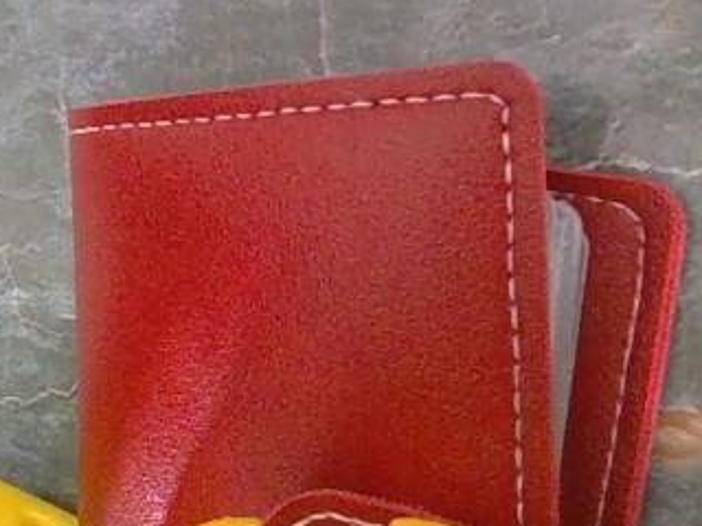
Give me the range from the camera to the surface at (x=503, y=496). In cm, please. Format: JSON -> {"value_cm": 8.7}
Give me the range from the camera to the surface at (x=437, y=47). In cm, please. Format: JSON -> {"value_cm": 10.6}
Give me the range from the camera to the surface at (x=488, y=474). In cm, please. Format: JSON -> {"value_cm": 8.8}
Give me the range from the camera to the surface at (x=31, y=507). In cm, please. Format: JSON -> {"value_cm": 14.0}
